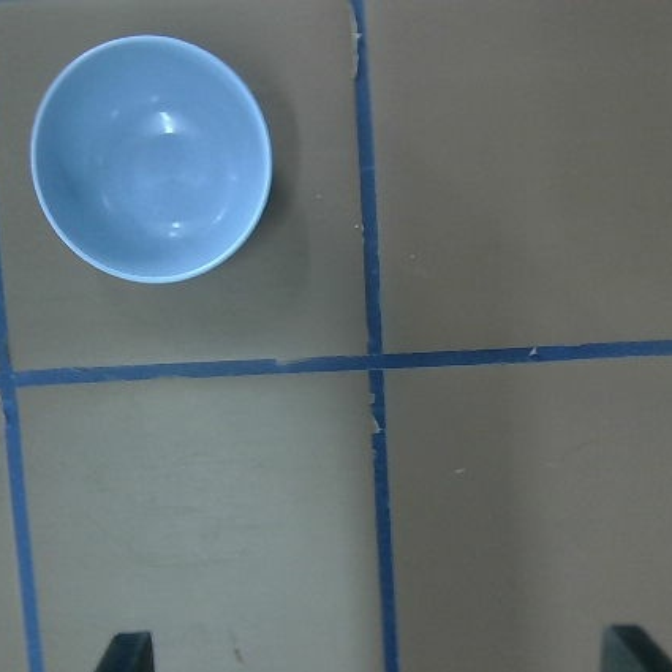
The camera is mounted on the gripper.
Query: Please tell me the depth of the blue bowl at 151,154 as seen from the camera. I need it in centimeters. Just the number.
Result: 45
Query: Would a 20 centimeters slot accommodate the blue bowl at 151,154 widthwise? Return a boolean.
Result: True
